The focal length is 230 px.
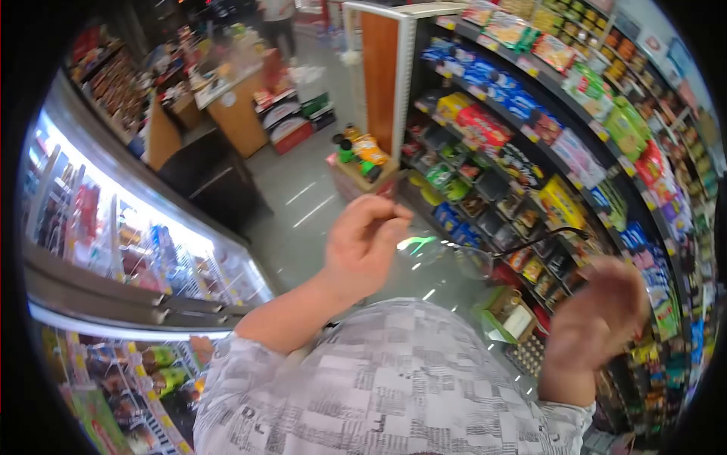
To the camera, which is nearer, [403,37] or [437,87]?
[403,37]

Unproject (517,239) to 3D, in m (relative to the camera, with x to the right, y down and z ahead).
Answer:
(0.738, 0.056, 1.093)

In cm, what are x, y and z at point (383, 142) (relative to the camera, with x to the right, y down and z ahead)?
(2.0, -53.3, 136.5)

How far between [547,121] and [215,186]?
1.882 metres

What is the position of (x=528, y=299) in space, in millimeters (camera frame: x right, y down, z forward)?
(907, 426, 1165)

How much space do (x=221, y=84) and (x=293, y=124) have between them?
78.4 centimetres

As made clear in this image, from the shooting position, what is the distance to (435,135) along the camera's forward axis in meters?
1.120

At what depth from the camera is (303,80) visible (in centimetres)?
157.6

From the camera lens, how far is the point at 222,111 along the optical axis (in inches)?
54.78

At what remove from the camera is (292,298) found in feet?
1.019

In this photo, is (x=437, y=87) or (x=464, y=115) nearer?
(x=464, y=115)

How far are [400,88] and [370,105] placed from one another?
1.018 feet

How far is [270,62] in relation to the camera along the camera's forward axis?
1.321 m

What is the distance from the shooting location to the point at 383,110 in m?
1.094

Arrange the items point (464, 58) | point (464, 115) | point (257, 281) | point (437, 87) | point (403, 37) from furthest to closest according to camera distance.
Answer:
point (257, 281), point (437, 87), point (464, 115), point (464, 58), point (403, 37)

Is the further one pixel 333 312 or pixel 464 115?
pixel 464 115

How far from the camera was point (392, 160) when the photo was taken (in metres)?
1.367

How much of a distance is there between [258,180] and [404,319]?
2251 millimetres

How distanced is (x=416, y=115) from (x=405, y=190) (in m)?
0.702

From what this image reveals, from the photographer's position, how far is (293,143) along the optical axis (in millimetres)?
2045

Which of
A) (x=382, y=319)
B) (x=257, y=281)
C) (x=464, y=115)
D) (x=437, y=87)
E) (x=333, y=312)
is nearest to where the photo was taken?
(x=333, y=312)

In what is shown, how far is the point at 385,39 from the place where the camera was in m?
0.657

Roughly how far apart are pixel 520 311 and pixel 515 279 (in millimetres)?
219
